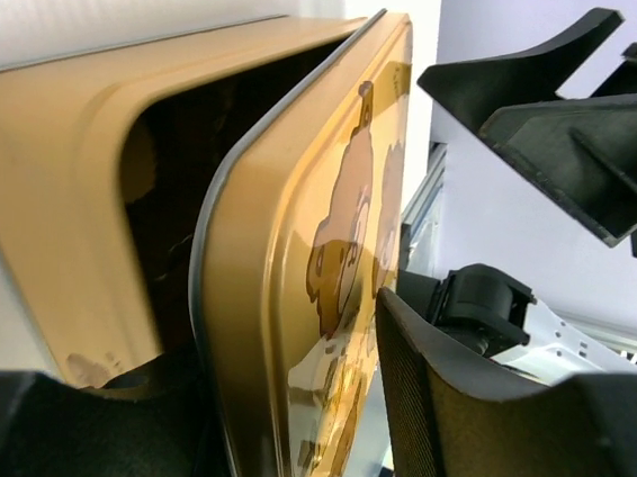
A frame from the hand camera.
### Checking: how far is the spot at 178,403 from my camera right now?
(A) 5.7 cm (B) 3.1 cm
A

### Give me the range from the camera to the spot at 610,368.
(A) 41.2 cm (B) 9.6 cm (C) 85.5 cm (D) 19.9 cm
A

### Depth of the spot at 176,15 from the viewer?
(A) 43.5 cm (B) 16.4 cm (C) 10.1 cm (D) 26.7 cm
B

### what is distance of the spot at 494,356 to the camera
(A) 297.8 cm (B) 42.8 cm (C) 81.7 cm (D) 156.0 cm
B

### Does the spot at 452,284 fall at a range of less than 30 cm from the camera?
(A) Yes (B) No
B

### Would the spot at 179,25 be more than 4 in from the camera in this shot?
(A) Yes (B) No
A

